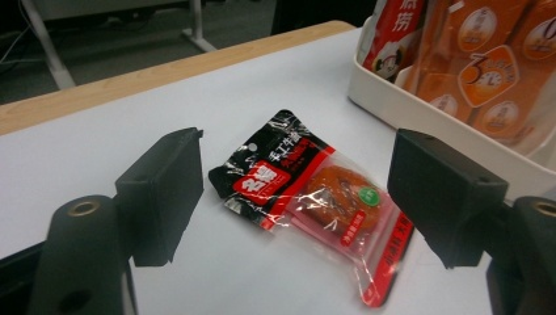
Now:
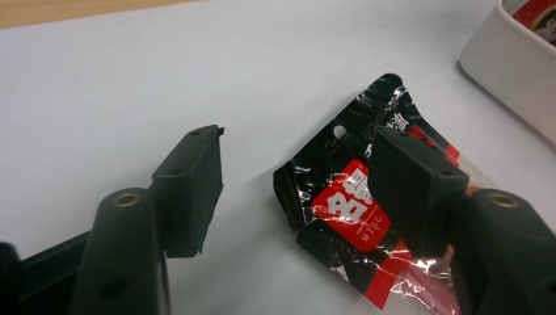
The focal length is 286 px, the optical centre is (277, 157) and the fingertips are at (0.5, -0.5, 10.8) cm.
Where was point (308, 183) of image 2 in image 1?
[231, 175]
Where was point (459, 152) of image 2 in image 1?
[335, 150]
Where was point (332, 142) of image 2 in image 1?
[247, 152]
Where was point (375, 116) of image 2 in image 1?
[276, 135]
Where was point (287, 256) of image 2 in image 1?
[222, 215]
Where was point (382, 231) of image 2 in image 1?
[271, 193]
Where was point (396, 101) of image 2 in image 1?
[291, 125]
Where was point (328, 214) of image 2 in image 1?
[242, 189]
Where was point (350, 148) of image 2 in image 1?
[258, 155]
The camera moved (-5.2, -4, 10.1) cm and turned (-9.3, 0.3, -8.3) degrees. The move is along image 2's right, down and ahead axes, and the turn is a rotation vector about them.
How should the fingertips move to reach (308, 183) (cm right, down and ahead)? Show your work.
Same point in image 1: (231, 175)
Lens distortion: small
Corrected for the turn = (231, 175) rotated by (9.3, -0.3, 8.3) degrees = (230, 122)
Disparity in x = 230 - 308 = -78 px
Pixels from centre = 230 - 277 = -47 px
Depth = (focal length × move right - pixels from centre × move ahead) / disparity = (286 × (-5.2) - (-47) × 10.1) / (-78) = (-1487.2 - (-474.7)) / (-78) = -1012.5 / (-78) = 13.0 cm
Right of the camera = (x - centre x) × depth / focal length = (308 - 277) × 13.0 / 286 = 1.4 cm
Down from the camera = (y - centre y) × depth / focal length = (183 - 157) × 13.0 / 286 = 1.2 cm
From the fingertips = (right, down, depth) - fingertips = (1.4, 1.2, 13.0) - (0.5, -0.5, 10.8) = (0.9, 1.7, 2.2) cm
Between the fingers? no
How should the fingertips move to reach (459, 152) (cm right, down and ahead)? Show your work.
Same point in image 1: (335, 150)
Lens distortion: small
Corrected for the turn = (335, 150) rotated by (9.3, -0.3, 8.3) degrees = (338, 112)
Disparity in x = 338 - 459 = -121 px
Pixels from centre = 338 - 277 = 61 px
Depth = (focal length × move right - pixels from centre × move ahead) / disparity = (286 × (-5.2) - 61 × 10.1) / (-121) = (-1487.2 - 616.1) / (-121) = -2103.3 / (-121) = 17.4 cm
Right of the camera = (x - centre x) × depth / focal length = (459 - 277) × 17.4 / 286 = 11.1 cm
Down from the camera = (y - centre y) × depth / focal length = (152 - 157) × 17.4 / 286 = -0.3 cm
From the fingertips = (right, down, depth) - fingertips = (11.1, -0.3, 17.4) - (0.5, -0.5, 10.8) = (10.6, 0.2, 6.6) cm
Between the fingers? no
